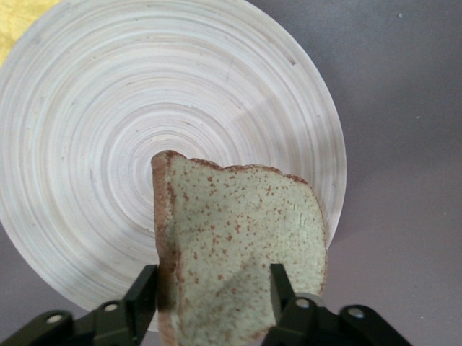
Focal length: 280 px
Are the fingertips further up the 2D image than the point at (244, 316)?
yes
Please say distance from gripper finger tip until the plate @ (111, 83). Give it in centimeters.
roughly 16.8 centimetres
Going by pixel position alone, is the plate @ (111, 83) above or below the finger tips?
above
